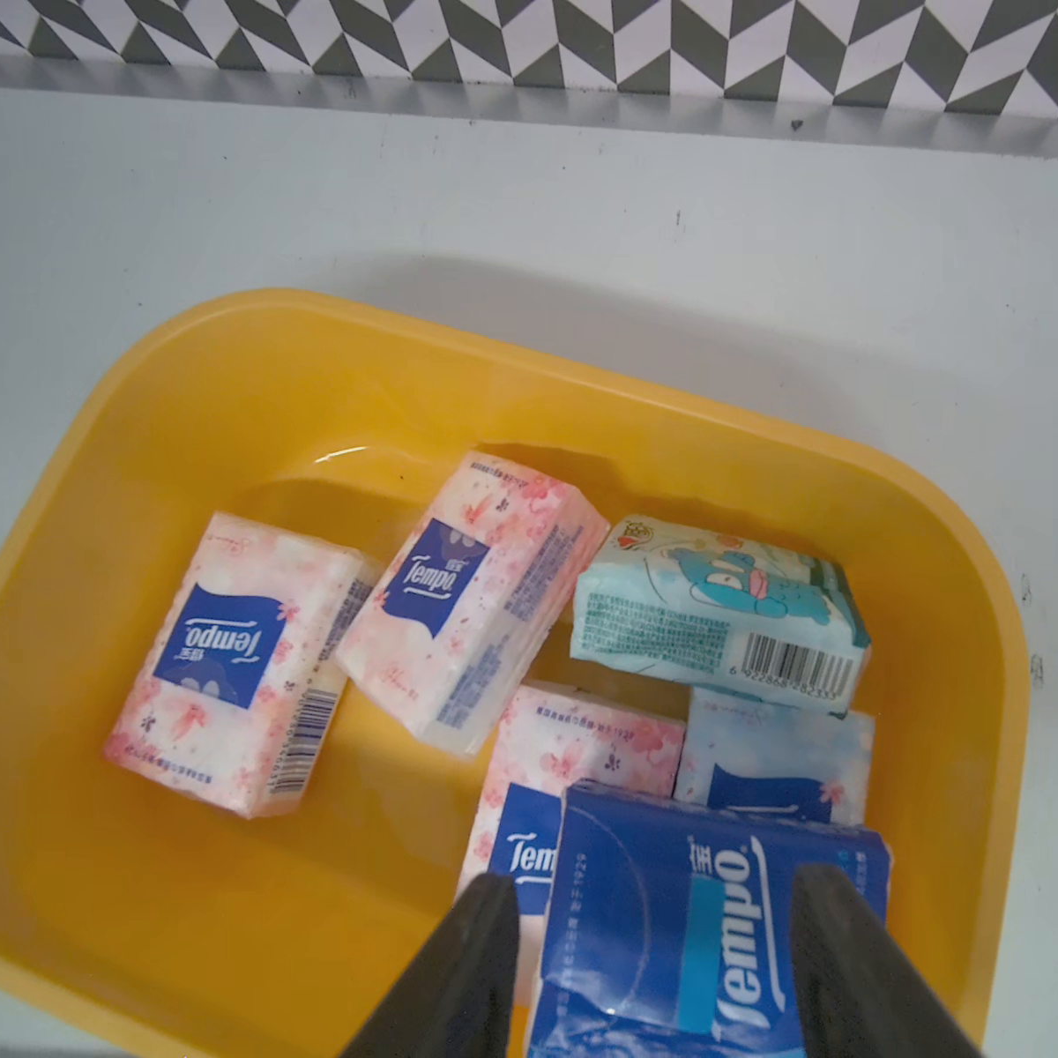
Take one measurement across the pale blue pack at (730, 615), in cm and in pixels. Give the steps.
Actual size ≈ 7.4 cm
Endpoints: (578, 581), (869, 646)
Size in pixels = √((869 − 578)² + (646 − 581)²) = 298 px
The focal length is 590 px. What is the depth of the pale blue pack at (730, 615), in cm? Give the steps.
Depth = focal length × actual size ÷ size in pixels = 590 × 7.4 ÷ 298 = 14.7 cm
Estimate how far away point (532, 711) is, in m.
0.164
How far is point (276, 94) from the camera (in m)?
0.273
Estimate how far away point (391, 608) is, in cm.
16.6
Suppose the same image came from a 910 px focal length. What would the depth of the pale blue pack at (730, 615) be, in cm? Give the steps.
Depth = focal length × actual size ÷ size in pixels = 910 × 7.4 ÷ 298 = 22.6 cm
